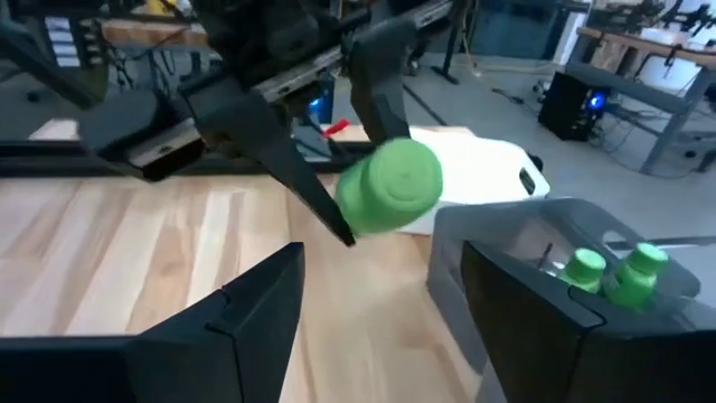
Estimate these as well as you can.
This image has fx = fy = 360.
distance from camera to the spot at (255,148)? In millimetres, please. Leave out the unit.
150
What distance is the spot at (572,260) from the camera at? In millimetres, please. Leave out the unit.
283
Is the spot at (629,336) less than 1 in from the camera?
No
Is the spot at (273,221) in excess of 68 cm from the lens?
No
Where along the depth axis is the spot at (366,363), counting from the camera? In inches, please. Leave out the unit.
11.7
